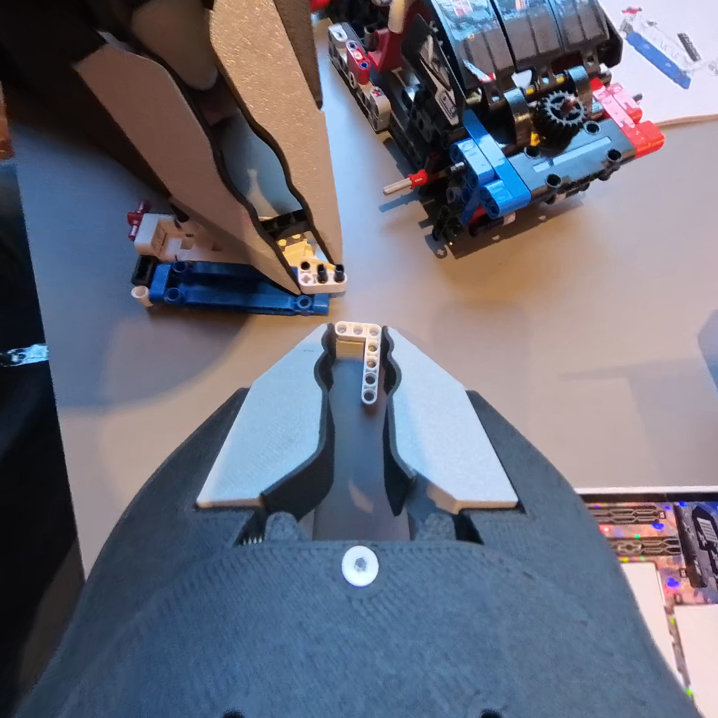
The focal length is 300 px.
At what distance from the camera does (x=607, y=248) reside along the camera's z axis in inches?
6.92

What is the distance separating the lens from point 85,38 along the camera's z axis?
0.094 metres

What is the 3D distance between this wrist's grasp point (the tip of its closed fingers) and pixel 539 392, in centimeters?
9.8

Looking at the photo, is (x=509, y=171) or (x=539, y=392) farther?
(x=539, y=392)

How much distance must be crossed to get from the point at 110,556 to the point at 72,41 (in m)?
0.147

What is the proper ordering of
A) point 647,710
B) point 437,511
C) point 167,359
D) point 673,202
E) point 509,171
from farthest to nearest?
1. point 673,202
2. point 167,359
3. point 509,171
4. point 437,511
5. point 647,710

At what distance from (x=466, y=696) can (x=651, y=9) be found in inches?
15.84

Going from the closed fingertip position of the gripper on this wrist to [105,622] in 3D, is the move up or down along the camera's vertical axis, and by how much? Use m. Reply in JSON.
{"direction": "down", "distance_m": 0.055}

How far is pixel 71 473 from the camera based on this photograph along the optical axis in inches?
5.42

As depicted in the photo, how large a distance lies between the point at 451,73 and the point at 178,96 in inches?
4.13

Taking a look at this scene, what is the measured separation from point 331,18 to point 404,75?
2.96 inches

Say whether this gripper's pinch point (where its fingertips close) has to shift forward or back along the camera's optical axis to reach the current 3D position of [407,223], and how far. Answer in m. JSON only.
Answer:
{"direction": "forward", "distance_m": 0.023}

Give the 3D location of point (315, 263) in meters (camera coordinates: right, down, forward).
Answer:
(-0.022, -0.048, 0.151)

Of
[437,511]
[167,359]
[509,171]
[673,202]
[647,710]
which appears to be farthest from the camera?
[673,202]

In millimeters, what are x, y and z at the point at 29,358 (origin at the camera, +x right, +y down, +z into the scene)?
(-209, -1, 191)

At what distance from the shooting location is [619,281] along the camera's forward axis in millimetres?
171

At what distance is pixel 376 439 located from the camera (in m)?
0.146

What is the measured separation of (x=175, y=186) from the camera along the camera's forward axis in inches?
4.56

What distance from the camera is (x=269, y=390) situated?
9.4 cm

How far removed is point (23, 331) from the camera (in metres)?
0.199

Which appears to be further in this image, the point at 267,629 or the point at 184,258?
the point at 184,258

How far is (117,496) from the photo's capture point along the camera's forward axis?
5.36 inches

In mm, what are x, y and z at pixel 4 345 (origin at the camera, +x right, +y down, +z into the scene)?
(-216, -8, 184)

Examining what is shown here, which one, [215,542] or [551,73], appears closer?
[215,542]

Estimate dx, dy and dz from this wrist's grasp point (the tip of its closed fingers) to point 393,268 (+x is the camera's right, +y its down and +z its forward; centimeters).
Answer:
(2.0, -3.7, 1.6)

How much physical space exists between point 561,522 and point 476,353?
10.7 centimetres

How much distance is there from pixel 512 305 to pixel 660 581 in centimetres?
14.2
